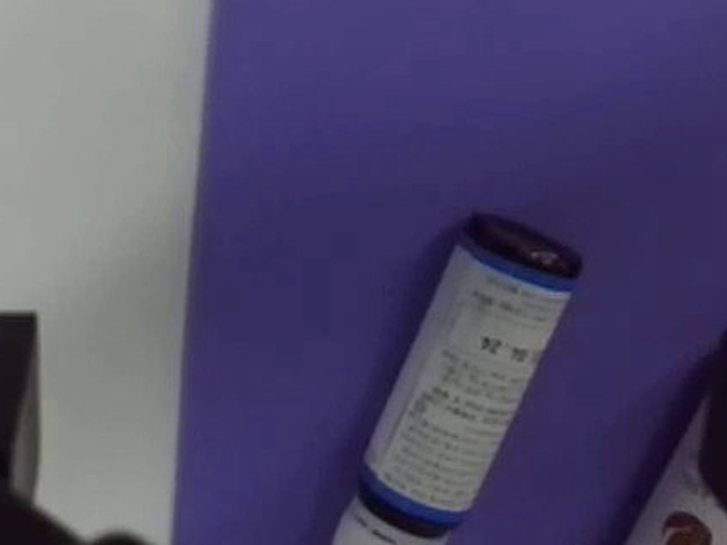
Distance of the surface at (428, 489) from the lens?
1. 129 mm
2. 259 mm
2.
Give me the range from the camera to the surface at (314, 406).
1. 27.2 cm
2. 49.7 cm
1.
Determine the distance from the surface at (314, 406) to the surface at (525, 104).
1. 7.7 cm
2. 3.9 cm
1.
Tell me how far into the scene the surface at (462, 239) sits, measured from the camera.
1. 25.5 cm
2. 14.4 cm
1.
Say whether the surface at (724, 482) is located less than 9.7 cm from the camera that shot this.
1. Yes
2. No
2.
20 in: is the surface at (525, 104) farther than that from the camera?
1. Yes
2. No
2.
